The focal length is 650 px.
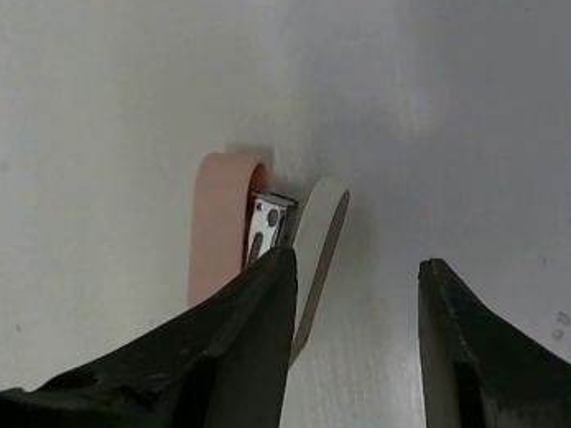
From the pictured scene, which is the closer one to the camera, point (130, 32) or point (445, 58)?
point (445, 58)

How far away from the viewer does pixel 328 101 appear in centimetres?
19.3

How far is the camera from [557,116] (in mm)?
176

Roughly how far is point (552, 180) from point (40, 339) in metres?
0.176

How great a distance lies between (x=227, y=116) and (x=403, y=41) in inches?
2.28

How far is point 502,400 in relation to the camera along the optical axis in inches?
2.50

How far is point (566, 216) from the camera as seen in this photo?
18.0 centimetres

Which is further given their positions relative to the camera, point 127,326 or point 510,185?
point 127,326

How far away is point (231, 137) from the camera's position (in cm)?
20.3

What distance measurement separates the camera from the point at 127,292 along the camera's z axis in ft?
0.725

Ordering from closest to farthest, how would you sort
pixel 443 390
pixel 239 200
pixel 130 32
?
1. pixel 443 390
2. pixel 239 200
3. pixel 130 32

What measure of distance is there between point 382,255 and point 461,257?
24 mm

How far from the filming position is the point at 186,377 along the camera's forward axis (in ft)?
0.262

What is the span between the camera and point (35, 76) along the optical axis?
216 mm

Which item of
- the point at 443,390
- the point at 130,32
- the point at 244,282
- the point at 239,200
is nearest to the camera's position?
the point at 443,390

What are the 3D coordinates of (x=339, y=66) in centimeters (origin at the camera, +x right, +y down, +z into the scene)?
(1.6, -4.4, 19.0)

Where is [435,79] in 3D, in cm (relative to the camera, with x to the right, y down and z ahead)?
(4.4, -3.9, 18.4)

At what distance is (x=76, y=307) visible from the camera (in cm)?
22.7

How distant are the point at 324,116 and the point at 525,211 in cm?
6.6

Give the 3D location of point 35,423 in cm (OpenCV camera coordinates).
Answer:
(-1.7, 1.4, 4.7)

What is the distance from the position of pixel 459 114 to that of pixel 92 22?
116mm

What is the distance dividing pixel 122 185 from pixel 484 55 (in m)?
0.119

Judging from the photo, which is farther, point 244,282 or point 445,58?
point 445,58
